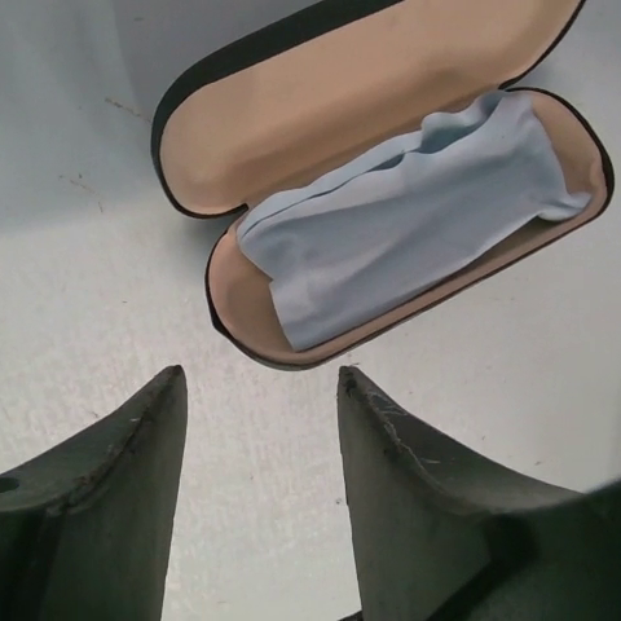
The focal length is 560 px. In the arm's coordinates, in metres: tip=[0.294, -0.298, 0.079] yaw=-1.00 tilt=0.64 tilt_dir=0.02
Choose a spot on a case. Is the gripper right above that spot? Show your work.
Case: pixel (330, 83)
Going straight down, the gripper lands at: (212, 321)
Error right in the image ≈ 0.053 m
Error up in the image ≈ 0.077 m
Image right, in the arm's axes = (cos(yaw), sin(yaw)) = (cos(-1.00), sin(-1.00)) = (0.540, -0.841)
Image up, in the arm's axes = (-sin(yaw), cos(yaw)) = (0.841, 0.540)
Move = error right × image right + error up × image up = 0.053 × (0.540, -0.841) + 0.077 × (0.841, 0.540) = (0.093, -0.003) m
New position = tip + move = (0.294, -0.298) + (0.093, -0.003) = (0.387, -0.301) m
Length of the move = √(0.093² + (-0.003)²) = 0.093 m
Lined up (within 0.02 m)? 0.093 ≥ 0.02, so no
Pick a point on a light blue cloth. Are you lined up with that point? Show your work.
Light blue cloth: pixel (357, 238)
Going straight down, the gripper lands at: (212, 321)
Error right in the image ≈ 0.056 m
Error up in the image ≈ 0.024 m
Image right, in the arm's axes = (cos(yaw), sin(yaw)) = (cos(-1.00), sin(-1.00)) = (0.540, -0.841)
Image up, in the arm's axes = (-sin(yaw), cos(yaw)) = (0.841, 0.540)
Move = error right × image right + error up × image up = 0.056 × (0.540, -0.841) + 0.024 × (0.841, 0.540) = (0.050, -0.034) m
New position = tip + move = (0.294, -0.298) + (0.050, -0.034) = (0.344, -0.332) m
Length of the move = √(0.050² + (-0.034)²) = 0.060 m
Lined up (within 0.02 m)? 0.060 ≥ 0.02, so no
